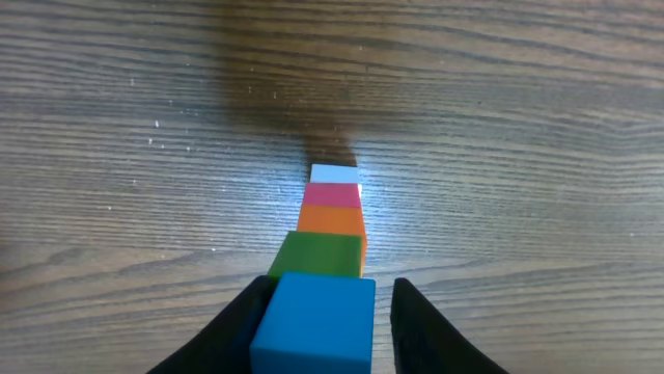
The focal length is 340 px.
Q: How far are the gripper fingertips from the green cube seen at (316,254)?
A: 13 millimetres
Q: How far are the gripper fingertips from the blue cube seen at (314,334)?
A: 26 millimetres
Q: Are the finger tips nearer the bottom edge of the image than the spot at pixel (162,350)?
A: no
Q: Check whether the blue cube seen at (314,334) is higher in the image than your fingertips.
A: no
